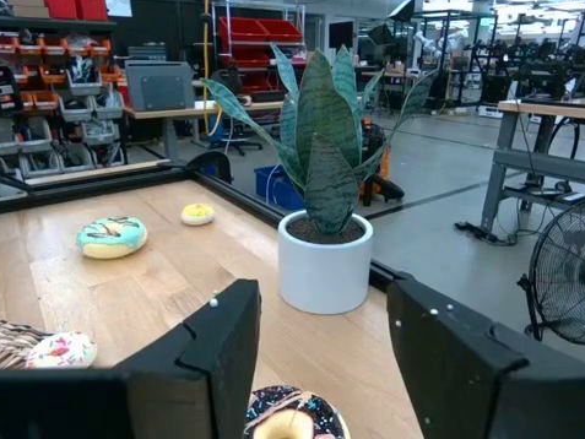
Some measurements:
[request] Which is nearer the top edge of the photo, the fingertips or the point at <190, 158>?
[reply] The point at <190, 158>.
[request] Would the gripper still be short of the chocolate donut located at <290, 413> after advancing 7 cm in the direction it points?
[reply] Yes.
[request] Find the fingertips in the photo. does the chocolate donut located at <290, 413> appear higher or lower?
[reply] Lower.
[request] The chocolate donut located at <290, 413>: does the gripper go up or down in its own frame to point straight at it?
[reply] Down.
